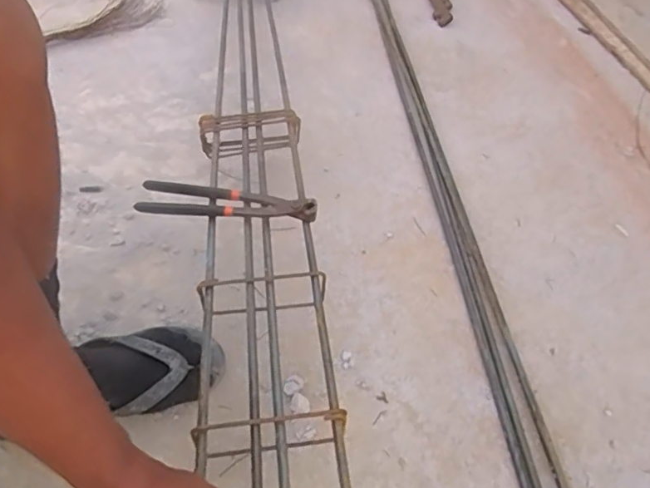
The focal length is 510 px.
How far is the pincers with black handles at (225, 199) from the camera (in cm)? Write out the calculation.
Endpoints: (135, 203), (316, 214)
True size ≈ 24.2 cm
Size in pixels = sqrt((316 - 135)^2 + (214 - 203)^2) = 181 px
Distance = focal length * true size / size in pixels = 510 * 24.2 / 181 = 68.2 cm
